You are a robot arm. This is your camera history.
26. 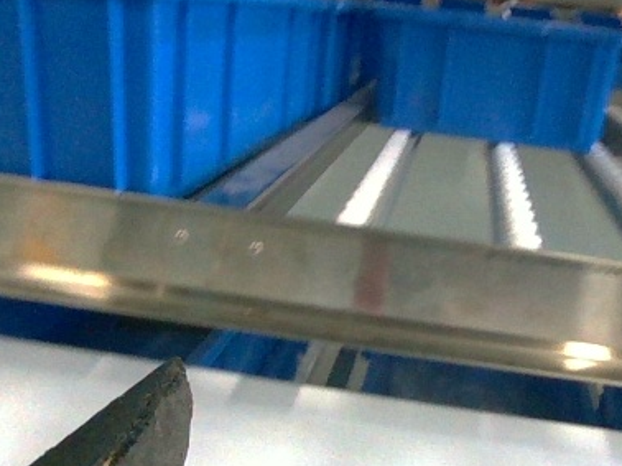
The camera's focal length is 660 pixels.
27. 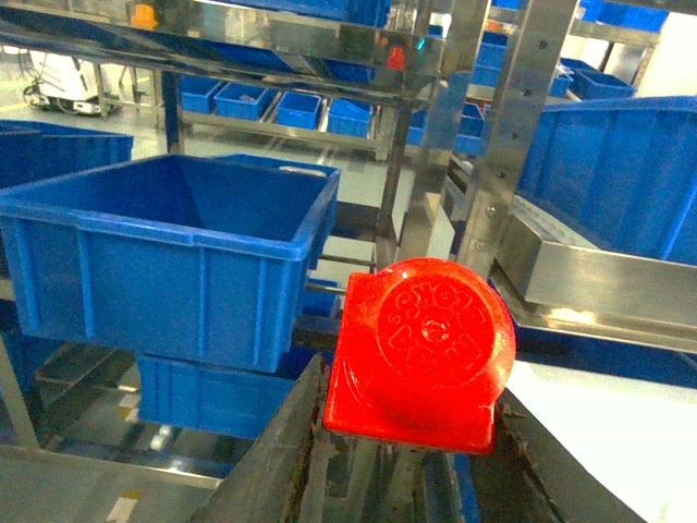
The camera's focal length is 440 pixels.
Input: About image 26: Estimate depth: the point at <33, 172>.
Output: 510 millimetres.
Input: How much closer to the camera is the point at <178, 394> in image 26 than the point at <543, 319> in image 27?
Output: 420 millimetres.
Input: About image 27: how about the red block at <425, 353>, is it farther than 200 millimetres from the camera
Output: No.
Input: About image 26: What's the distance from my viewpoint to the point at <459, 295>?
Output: 471 millimetres.
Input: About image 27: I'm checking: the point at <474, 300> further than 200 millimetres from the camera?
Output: No.
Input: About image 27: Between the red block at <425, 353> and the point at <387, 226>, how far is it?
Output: 1213 millimetres.
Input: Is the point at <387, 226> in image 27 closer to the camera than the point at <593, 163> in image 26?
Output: No.
